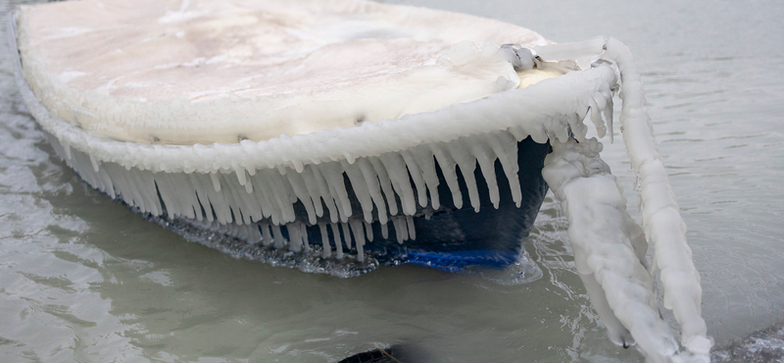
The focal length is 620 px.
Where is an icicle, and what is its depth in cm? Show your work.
Location: (508, 161)
Edge pixels: (499, 132), (519, 206)
Apparent span = √((519 − 499)² + (206 − 132)²) = 77 px
Real span ≈ 25.3 cm
Distance = focal length × real span / apparent span = 620 × 25.3 / 77 = 203.7 cm
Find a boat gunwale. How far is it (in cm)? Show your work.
Location: (351, 138)
Edge pixels: (52, 133), (611, 94)
Apparent span = √((611 − 52)² + (133 − 94)²) = 560 px
Real span ≈ 182.1 cm
Distance = focal length × real span / apparent span = 620 × 182.1 / 560 = 201.6 cm
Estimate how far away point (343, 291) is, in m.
2.606
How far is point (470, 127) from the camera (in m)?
1.934
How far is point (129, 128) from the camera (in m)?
2.573
